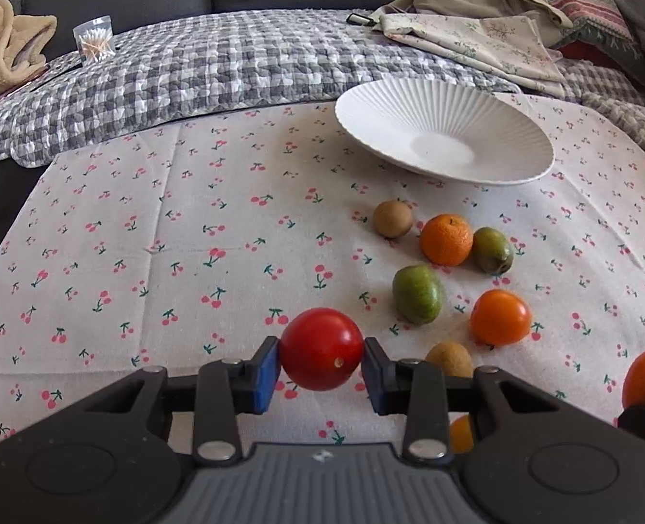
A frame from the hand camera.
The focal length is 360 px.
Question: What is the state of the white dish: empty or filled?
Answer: It is empty.

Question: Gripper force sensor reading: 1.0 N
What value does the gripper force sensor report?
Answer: 1.0 N

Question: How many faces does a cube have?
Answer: A cube has six faces.

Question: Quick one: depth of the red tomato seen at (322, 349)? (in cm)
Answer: It's about 13.2cm away.

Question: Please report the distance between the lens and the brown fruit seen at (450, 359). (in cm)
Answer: Its depth is about 16.7cm.

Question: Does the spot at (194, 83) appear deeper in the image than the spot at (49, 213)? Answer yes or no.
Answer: yes

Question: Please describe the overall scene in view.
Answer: A black gripper holds a shiny red tomato above a white cloth printed with small red cherries. Several orange, green and brown fruits lie on the cloth near a white ridged dish. Behind them are a checked, quilted cover and other folded fabrics.

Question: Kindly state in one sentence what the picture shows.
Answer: The picture shows a black two-jawed gripper with a red tomato between its fingers, facing a cherry-patterned cloth with assorted fruit and a white dish.

